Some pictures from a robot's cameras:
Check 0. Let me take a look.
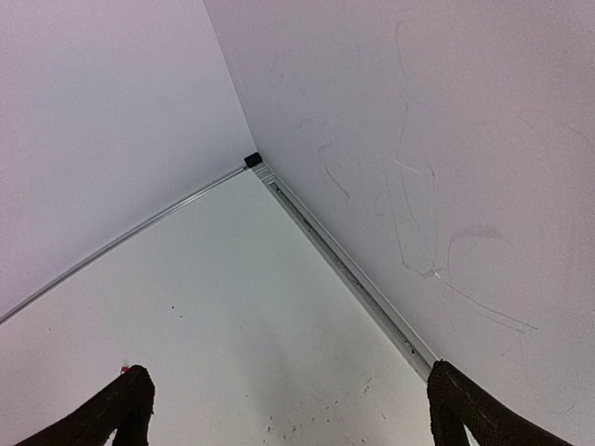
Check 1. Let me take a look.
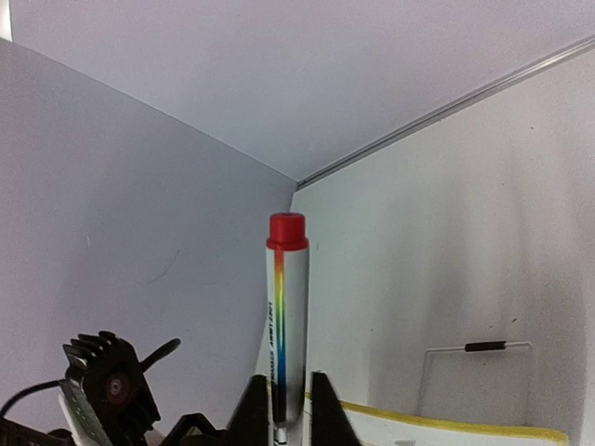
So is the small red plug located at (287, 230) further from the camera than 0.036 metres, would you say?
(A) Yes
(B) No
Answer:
A
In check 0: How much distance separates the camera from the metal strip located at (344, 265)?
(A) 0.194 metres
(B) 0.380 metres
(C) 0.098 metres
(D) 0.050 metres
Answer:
B
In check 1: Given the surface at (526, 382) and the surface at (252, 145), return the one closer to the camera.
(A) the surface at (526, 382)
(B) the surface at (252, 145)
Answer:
A
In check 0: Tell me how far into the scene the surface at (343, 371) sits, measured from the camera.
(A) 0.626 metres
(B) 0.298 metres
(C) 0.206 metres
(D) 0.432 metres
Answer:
B
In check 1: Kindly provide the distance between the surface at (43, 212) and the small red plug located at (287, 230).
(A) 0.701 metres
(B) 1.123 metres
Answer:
A
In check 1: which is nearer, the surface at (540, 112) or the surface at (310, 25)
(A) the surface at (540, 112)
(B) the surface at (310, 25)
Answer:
A
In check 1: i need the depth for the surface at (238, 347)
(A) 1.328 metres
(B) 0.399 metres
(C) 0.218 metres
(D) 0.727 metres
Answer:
D
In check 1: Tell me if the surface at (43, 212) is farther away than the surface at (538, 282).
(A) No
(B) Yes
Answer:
B
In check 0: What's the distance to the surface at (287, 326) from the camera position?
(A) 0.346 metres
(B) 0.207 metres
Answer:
A
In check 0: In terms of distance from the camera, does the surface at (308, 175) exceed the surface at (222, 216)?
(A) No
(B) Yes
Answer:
A
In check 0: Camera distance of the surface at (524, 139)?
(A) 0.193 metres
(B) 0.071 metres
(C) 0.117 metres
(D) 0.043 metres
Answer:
C
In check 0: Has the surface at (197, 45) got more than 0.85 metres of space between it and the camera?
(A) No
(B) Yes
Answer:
A
